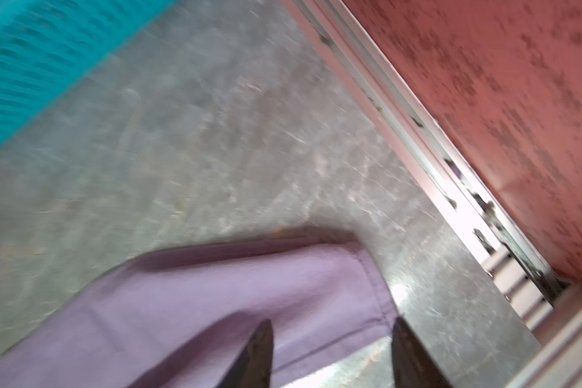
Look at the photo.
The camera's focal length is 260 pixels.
- Sliding the teal perforated basket at [49, 17] straight sideways out of the frame, which way is the longer trip, right or left?
[A] right [B] left
- A
- If the image were rotated a full 360 degrees, which side would the teal perforated basket at [49, 17] be on, right or left?
[A] right [B] left
- B
- Is the cloth at [130, 356]'s pixel x-coordinate less than half the image width?
[A] yes [B] no
- A
